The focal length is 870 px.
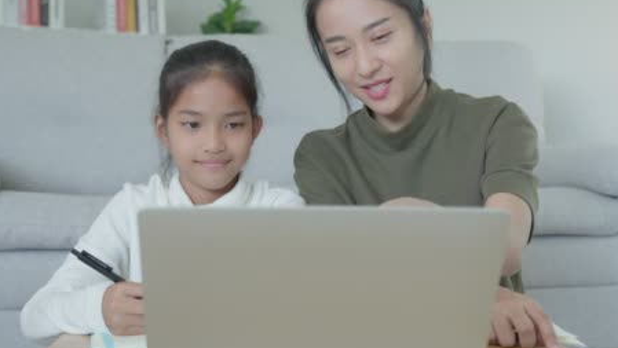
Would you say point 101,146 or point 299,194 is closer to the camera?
point 299,194

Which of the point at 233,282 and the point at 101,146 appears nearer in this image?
the point at 233,282

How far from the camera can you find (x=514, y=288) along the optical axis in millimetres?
1238

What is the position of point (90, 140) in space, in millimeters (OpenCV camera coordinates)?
(-622, -94, 2515)

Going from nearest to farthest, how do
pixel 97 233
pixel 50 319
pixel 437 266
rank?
pixel 437 266 → pixel 50 319 → pixel 97 233

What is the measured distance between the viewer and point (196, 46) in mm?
1287

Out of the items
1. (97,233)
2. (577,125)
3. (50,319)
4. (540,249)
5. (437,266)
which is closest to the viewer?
(437,266)

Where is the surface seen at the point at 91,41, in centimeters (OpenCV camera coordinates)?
(-64, -39, 263)

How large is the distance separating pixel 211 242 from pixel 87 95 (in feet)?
6.97

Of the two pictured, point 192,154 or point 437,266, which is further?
point 192,154

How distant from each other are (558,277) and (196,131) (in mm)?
1353

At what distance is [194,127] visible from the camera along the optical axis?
3.88ft

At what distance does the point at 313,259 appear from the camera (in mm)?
534

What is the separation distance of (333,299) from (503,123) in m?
0.70

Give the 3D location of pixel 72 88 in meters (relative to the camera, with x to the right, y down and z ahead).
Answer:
(-0.68, -0.25, 2.55)

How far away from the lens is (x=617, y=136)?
3.47 m

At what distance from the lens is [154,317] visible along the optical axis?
0.57 metres

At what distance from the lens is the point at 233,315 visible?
1.85 feet

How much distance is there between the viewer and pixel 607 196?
2.29 m

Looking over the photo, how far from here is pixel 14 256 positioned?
198 centimetres

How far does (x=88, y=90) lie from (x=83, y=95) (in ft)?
0.08

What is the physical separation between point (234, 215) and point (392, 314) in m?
0.13

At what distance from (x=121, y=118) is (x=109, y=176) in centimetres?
18
